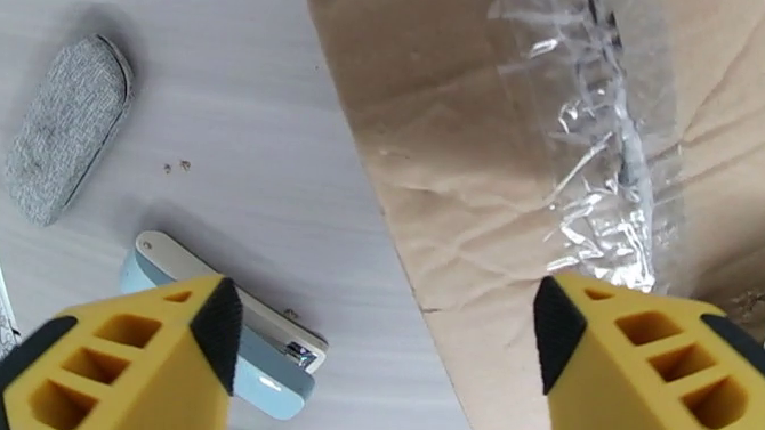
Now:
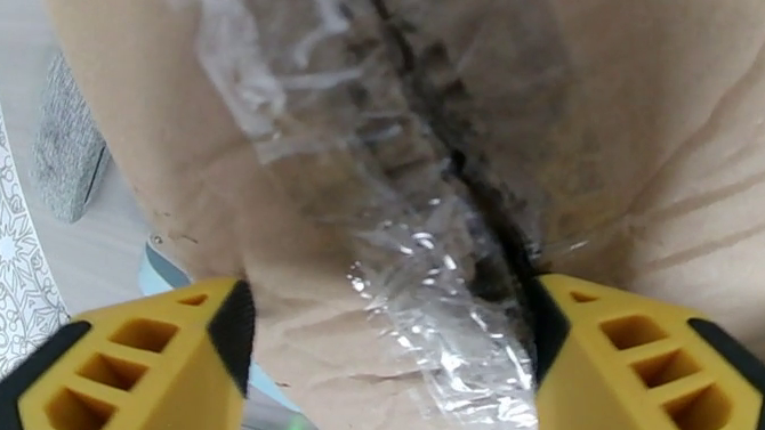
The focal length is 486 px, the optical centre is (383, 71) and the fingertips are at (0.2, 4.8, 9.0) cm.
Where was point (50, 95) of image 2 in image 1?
[52, 89]
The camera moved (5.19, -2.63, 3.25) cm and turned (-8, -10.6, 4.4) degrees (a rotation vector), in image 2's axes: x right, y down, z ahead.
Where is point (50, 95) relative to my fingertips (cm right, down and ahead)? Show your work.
Match in image 1: (52, 89)
Lens distortion: too large to triangulate
Depth by eye: about 24.8 cm
Right of the camera: about -21.2 cm
Down from the camera: about 1.5 cm
Offset = (right, down, depth) - fingertips = (-21.2, 1.5, 24.8) - (0.2, 4.8, 9.0) = (-21.4, -3.3, 15.8) cm
Between the fingers? no
